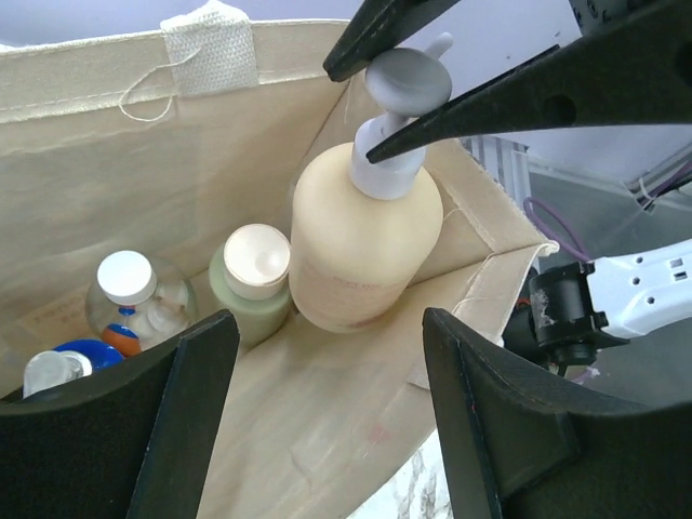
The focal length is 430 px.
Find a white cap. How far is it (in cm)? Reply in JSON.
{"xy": [135, 296], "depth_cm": 25.8}
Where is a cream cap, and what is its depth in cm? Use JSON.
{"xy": [254, 275], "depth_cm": 29.0}
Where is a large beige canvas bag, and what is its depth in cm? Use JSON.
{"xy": [130, 162], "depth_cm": 22.4}
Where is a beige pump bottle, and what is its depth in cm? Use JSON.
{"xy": [362, 243], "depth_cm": 19.4}
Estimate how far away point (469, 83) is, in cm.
52.9
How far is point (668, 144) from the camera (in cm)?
59.5
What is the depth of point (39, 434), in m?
0.05
